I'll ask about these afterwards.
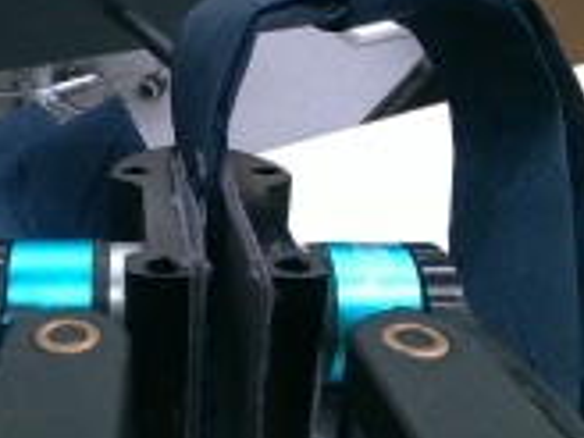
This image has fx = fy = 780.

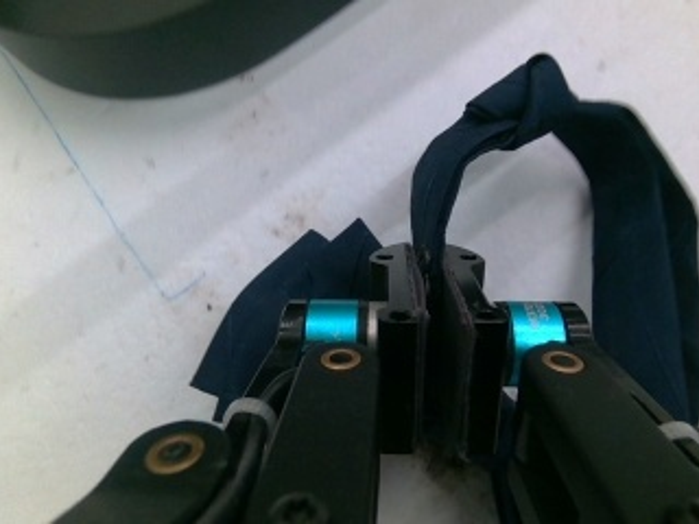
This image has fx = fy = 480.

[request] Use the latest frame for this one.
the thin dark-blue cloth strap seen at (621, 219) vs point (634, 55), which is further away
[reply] point (634, 55)
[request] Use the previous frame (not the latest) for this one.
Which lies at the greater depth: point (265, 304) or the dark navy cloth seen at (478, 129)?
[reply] dark navy cloth seen at (478, 129)
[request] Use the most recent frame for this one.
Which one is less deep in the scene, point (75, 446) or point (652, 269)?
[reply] point (652, 269)
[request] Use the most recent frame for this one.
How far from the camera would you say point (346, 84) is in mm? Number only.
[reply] 154
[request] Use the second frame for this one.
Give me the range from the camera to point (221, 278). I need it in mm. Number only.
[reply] 140
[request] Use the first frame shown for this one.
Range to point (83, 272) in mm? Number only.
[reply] 81
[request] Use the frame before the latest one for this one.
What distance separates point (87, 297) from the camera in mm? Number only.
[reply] 80
